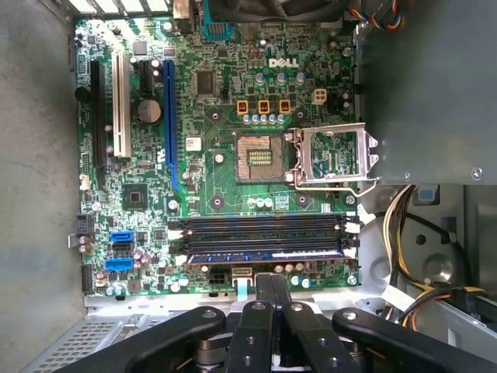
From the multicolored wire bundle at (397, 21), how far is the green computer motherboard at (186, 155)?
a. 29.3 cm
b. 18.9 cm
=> b
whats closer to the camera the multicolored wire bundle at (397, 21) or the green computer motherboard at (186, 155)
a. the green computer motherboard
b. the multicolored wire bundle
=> b
